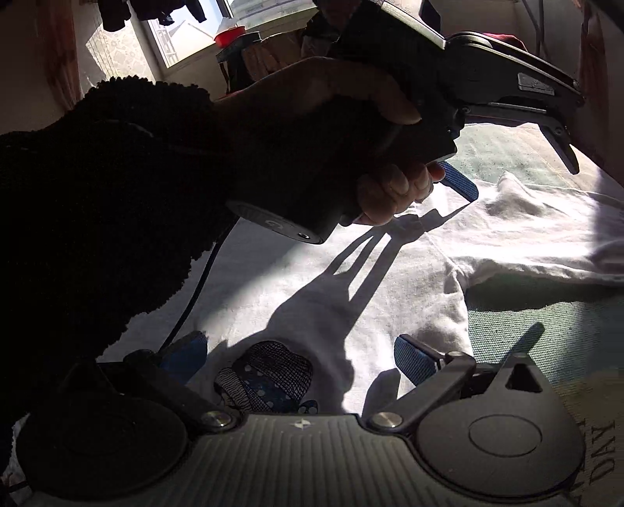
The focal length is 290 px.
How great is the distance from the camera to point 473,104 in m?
0.124

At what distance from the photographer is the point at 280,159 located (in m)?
0.114

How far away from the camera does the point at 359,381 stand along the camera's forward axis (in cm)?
14.7

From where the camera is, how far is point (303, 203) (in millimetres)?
114

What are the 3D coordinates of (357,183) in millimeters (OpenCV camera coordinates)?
(24, -38, 125)

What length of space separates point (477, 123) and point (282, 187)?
449 mm

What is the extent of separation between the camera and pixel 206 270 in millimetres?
259

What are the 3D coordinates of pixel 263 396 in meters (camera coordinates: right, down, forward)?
(-0.023, 0.074, 0.156)

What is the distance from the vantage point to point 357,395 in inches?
5.58

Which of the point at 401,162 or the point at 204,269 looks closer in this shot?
the point at 401,162

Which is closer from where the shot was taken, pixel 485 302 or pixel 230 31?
pixel 485 302

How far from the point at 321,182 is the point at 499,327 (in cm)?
12.8

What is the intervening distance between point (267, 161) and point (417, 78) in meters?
0.088

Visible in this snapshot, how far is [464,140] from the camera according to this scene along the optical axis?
0.336 m

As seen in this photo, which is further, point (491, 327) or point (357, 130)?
point (491, 327)

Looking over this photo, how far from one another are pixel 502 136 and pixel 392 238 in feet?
0.970

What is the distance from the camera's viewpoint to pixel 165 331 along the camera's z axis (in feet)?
0.715
